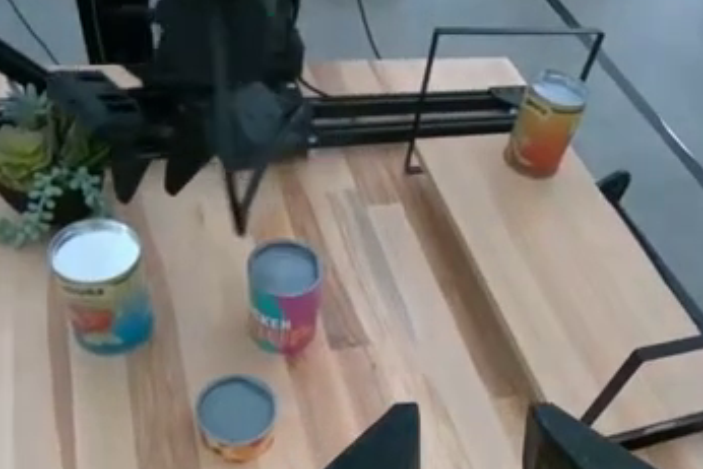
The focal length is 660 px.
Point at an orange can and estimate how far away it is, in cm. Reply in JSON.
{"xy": [551, 112], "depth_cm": 69.9}
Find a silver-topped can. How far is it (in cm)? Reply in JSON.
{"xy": [94, 248], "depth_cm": 51.8}
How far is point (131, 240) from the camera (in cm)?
52.9
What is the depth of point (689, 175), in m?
2.462
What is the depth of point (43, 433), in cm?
52.3
